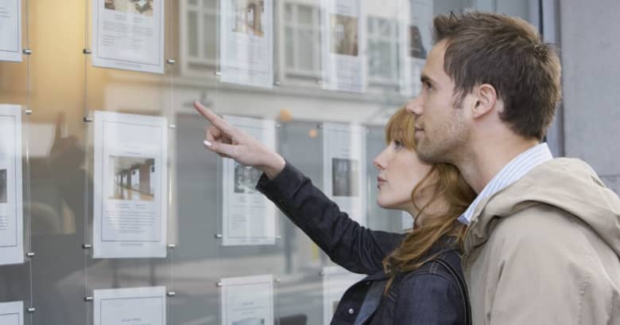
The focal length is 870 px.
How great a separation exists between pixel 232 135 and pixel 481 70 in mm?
850

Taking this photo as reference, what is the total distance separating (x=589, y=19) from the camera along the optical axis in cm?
475

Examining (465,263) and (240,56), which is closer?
(465,263)

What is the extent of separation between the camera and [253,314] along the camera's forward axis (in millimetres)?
3742

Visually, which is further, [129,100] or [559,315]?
[129,100]

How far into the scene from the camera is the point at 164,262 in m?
3.44

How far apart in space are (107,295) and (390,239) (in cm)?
108

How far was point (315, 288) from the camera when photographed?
13.2 feet

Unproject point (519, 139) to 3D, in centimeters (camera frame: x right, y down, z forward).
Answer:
(55, -6, 229)

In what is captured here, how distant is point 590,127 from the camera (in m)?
4.78

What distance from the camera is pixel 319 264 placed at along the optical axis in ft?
13.3

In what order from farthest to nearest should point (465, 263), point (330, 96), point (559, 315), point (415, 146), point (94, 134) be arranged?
point (330, 96) > point (94, 134) > point (415, 146) > point (465, 263) > point (559, 315)

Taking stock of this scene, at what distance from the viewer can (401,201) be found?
275 cm

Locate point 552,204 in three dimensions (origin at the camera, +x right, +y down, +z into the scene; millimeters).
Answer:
(499, 86, 1790)

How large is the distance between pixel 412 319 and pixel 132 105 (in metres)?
1.59

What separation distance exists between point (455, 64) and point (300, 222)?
2.83ft

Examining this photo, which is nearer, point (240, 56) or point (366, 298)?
point (366, 298)

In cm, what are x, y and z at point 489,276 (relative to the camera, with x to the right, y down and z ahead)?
(39, 25, 191)

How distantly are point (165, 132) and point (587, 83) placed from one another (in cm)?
249

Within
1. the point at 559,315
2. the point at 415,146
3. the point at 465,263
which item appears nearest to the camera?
the point at 559,315

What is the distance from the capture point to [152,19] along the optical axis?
3.43 m

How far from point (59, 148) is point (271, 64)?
3.54 ft

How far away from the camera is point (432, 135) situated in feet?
7.86
